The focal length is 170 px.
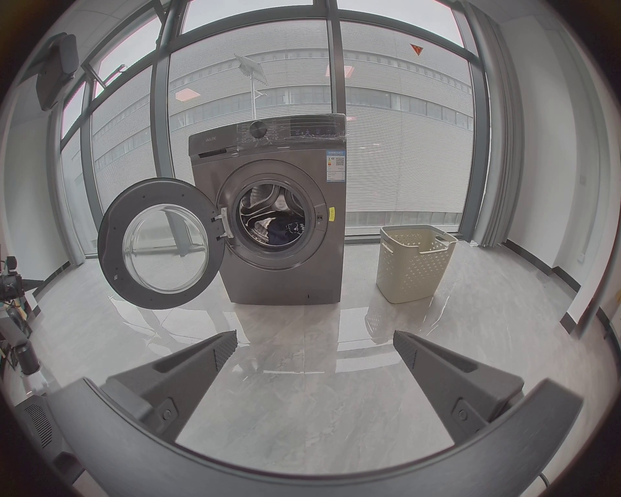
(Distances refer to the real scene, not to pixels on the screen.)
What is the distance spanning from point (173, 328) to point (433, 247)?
152.1 centimetres

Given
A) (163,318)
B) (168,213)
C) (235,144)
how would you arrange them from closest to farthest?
1. (168,213)
2. (235,144)
3. (163,318)

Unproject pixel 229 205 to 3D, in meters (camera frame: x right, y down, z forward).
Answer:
(-0.320, -0.167, 0.612)

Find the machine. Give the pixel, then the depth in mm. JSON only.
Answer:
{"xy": [272, 214], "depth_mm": 760}

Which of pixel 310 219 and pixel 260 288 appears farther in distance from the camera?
pixel 260 288

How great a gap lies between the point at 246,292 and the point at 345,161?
738mm

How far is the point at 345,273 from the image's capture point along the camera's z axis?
1.093m

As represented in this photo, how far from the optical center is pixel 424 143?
1133mm

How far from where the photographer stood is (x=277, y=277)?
762 mm

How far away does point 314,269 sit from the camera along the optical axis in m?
0.741

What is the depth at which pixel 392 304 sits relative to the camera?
32.29 inches

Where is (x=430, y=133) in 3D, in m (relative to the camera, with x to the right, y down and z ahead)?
(1.028, -0.989, 1.088)

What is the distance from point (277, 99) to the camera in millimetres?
997

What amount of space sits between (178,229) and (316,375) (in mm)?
711

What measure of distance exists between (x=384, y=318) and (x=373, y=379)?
12.27 inches

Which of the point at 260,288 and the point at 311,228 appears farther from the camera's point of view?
the point at 260,288

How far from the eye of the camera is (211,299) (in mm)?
892

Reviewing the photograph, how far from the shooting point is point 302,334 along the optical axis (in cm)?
69.4
